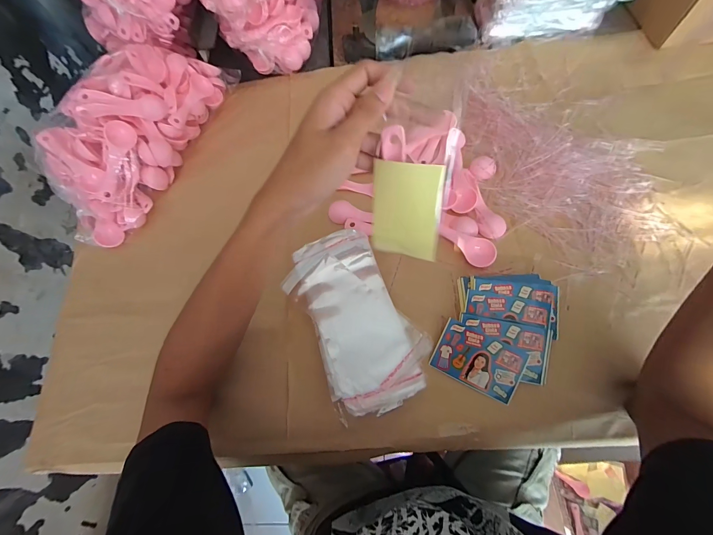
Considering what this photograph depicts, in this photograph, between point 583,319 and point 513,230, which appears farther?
point 513,230

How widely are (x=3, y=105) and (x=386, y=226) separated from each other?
1.130m

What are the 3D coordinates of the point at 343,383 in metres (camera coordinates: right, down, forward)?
(-0.013, 0.124, 0.319)

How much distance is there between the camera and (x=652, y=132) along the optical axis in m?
0.528

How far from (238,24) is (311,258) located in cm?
41.3

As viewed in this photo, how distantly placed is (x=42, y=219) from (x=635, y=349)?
1.347m

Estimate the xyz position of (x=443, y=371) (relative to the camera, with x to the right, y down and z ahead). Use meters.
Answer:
(0.099, 0.118, 0.341)

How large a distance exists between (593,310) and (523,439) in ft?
0.551

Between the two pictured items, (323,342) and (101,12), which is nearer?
(323,342)

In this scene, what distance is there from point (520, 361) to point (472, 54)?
19.86 inches

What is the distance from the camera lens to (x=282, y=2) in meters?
0.479

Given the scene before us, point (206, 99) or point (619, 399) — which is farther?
point (206, 99)

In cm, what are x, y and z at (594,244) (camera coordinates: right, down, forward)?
(29.4, -2.8, 36.9)

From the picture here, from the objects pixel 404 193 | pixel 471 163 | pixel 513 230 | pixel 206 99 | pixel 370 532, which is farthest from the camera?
pixel 206 99

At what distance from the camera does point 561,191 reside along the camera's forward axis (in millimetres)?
384

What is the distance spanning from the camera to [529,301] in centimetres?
33.6

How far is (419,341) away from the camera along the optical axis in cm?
32.3

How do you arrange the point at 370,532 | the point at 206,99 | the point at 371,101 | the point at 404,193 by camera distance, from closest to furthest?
the point at 371,101 < the point at 404,193 < the point at 370,532 < the point at 206,99

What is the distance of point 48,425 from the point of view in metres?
0.375

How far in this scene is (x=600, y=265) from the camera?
0.362 metres

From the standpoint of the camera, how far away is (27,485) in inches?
31.28

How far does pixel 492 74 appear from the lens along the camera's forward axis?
19.53 inches

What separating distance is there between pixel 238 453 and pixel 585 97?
2.269 ft
